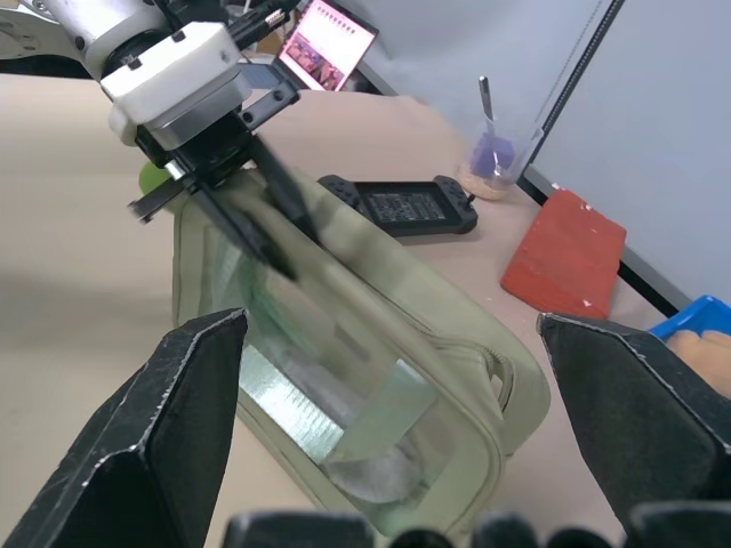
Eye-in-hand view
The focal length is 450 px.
Input: Tell me the distance between the camera and the black handheld console at (400, 206). I need it in cm. Reply in plain English.
Output: It's about 55.2 cm away.
Input: For my depth test, please say which of point (611, 265) and point (451, 405) is the farther object. Reply in plain English.
Output: It would be point (611, 265).
Input: Out of point (593, 411) and point (193, 129), which one is the farther away? Reply in plain English.
Output: Point (193, 129) lies farther out.
Input: Where along the depth axis is point (209, 510), counting from the camera in cm? Reply in plain English.
Output: 7.3 cm, roughly.
Input: Need depth of point (490, 367) from the camera. I need it in cm. Reply in plain English.
Output: Around 20.9 cm.
Input: What distance separates point (200, 94) from the camera in cm? Reply in plain English.
Output: Roughly 18.8 cm.
